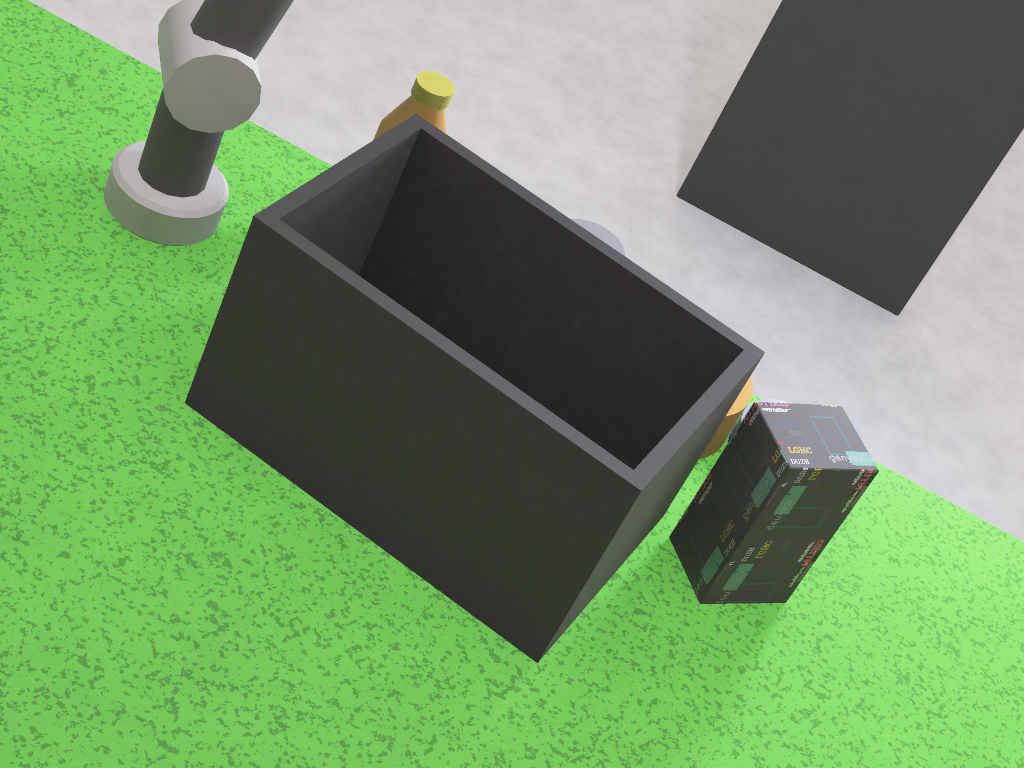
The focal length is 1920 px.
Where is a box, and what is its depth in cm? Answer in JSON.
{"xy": [772, 503], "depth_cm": 129.8}
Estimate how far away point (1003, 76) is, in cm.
322.0
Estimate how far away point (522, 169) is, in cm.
342.2
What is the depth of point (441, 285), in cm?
140.7
